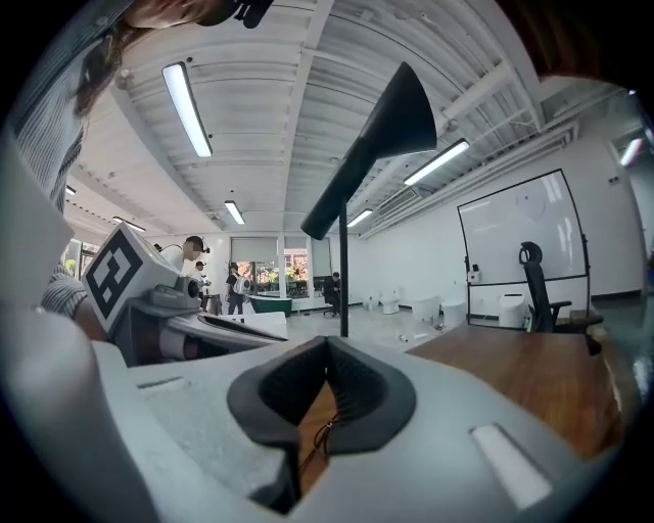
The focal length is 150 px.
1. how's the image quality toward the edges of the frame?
Dark and blurry, with fisheye distortion
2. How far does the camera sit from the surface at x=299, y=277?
The camera is 4.7 m from the surface at x=299, y=277.
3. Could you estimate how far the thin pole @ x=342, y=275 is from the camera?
Around 0.2 m.
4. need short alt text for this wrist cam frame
Fisheye gripper view of a black lamp-like object in a white workshop
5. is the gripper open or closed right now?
It looks open, with a gap between the two black fingers.
